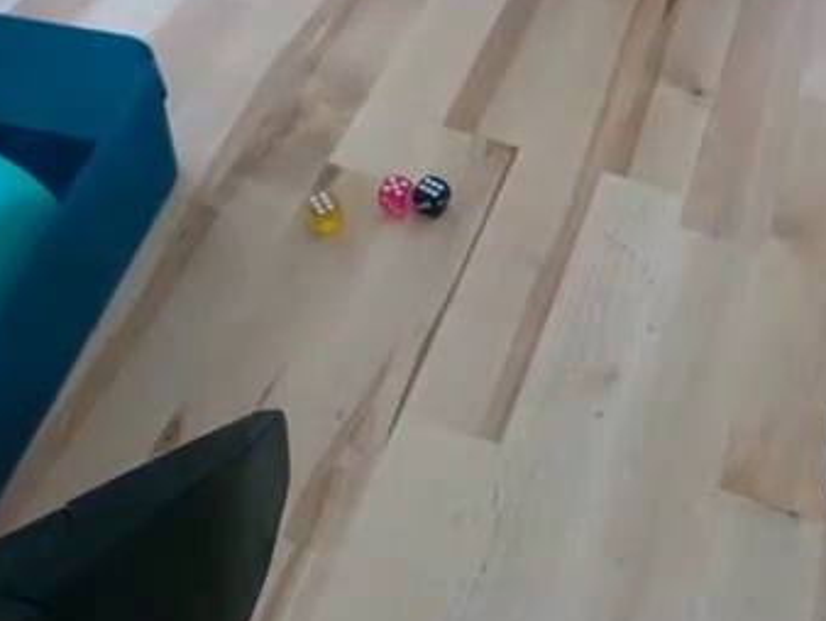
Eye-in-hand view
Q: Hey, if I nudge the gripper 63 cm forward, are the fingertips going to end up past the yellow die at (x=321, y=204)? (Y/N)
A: Y.
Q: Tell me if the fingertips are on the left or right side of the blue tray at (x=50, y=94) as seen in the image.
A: Right.
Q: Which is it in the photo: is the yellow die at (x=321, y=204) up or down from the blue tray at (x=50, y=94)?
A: Down.
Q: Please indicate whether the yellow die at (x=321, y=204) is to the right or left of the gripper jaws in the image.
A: Left.
